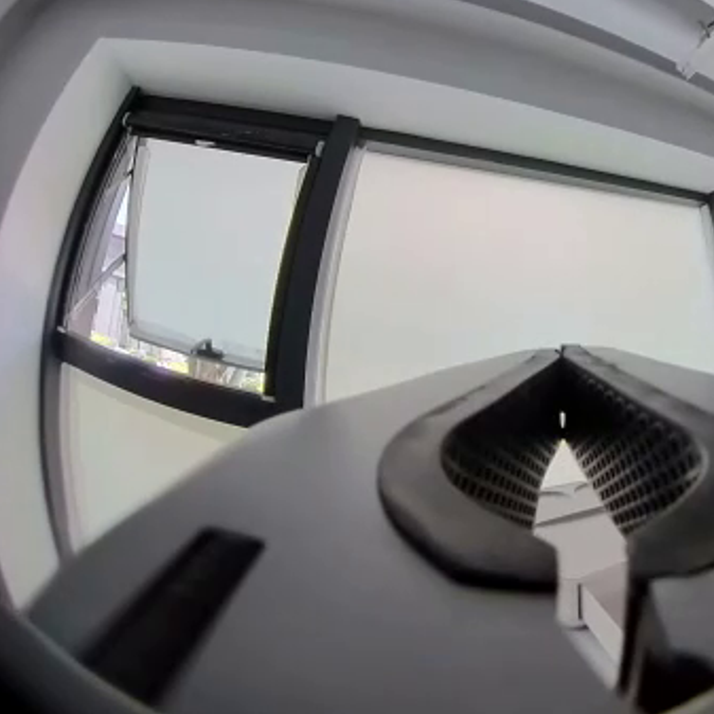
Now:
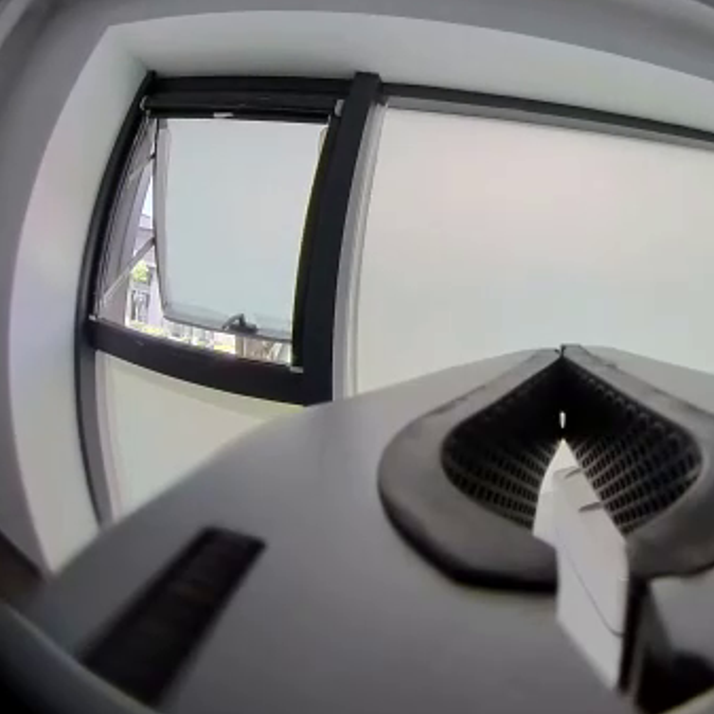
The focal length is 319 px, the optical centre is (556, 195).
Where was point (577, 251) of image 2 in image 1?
[537, 294]
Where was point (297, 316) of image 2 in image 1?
[272, 345]
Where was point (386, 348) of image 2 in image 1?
[354, 380]
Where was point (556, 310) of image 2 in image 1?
[515, 349]
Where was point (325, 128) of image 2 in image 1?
[304, 166]
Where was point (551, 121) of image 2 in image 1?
[519, 172]
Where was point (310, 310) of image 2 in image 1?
[284, 339]
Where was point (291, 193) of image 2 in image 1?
[269, 226]
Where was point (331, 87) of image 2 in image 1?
[312, 127]
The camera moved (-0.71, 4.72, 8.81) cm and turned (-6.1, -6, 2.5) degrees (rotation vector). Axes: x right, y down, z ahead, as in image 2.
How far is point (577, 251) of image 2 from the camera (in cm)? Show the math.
In image 1: (537, 294)
Lens distortion: small
Corrected for the turn = (537, 294) rotated by (6.1, 6, -2.5) degrees = (574, 258)
Disparity in y = 258 - 251 = 7 px, too small to triangulate
Depth ≈ 99.0 cm
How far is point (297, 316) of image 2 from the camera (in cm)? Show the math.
In image 1: (272, 345)
Lens distortion: too large to triangulate
Depth ≈ 63.4 cm
